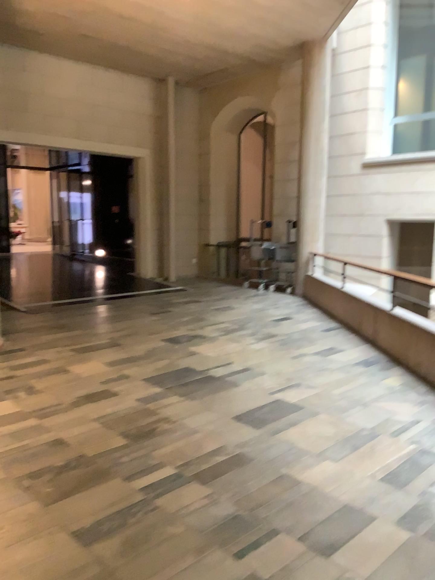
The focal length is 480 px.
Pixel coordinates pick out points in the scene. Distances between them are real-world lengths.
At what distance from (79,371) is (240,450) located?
2.14 m

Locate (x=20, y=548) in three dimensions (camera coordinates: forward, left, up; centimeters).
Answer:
(225, 92, -121)

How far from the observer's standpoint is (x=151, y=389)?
4.28m

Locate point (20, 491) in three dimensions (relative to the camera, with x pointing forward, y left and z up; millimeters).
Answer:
(2699, 1106, -1136)

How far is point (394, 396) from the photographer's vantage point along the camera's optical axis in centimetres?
420

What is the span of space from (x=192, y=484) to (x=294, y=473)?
2.05 feet

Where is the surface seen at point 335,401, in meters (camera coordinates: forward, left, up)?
(4.08, -0.99, -0.95)

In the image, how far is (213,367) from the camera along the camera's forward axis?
4.89 m

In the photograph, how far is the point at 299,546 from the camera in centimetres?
227

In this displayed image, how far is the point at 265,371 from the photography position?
4.78 metres

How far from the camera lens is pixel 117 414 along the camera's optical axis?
3.75m

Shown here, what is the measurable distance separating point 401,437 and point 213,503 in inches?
61.0

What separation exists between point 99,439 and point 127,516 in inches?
36.8

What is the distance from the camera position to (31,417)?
3.69 metres

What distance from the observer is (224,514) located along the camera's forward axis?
98.7 inches

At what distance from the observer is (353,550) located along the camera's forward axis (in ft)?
7.35

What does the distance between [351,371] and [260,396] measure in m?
1.18
